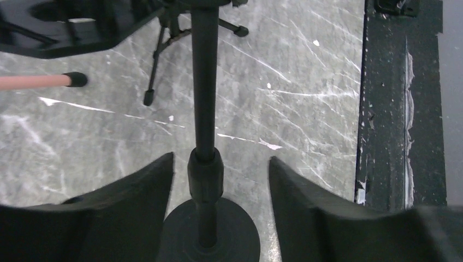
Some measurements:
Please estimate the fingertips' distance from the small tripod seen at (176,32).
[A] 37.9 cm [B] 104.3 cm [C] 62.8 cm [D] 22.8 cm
D
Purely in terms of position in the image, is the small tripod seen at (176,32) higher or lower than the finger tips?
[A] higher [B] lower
A
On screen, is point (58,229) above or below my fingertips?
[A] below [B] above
A
